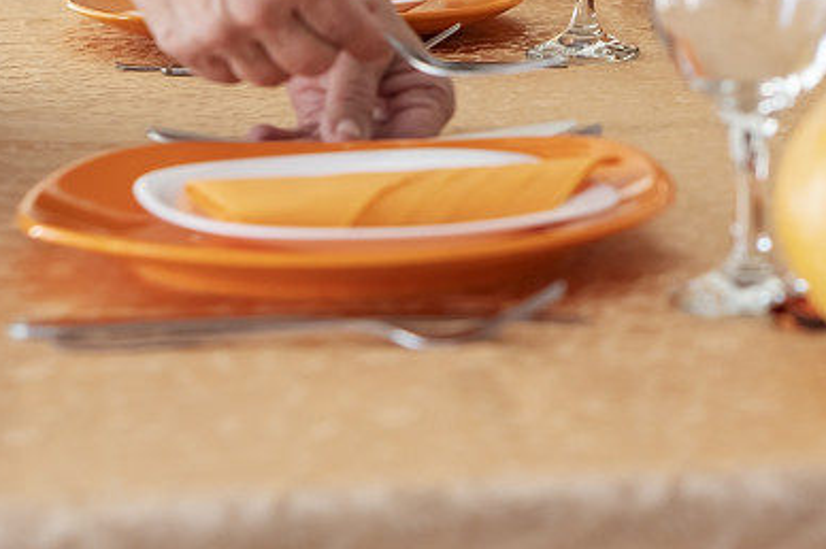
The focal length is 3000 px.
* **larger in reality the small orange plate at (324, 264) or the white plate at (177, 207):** The small orange plate.
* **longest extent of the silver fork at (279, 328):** 20.5 cm.
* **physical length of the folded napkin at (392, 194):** 16.1 cm.
